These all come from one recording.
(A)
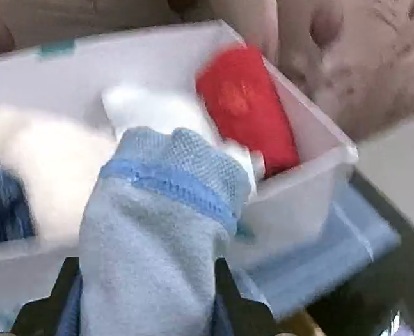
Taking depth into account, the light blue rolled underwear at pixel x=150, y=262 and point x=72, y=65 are 321 mm apart.
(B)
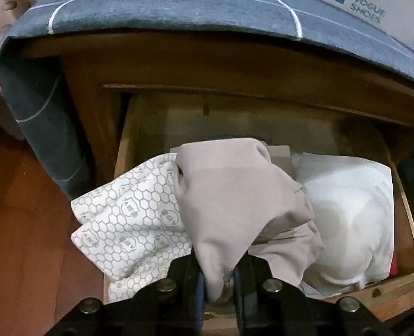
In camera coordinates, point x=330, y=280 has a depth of 208 mm.
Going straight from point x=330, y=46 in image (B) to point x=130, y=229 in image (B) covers 137 mm.
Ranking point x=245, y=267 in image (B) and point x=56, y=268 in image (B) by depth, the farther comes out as point x=56, y=268 in image (B).
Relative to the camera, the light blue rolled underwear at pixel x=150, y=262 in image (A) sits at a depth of 92 mm.
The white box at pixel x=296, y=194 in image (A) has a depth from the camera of 267 mm.
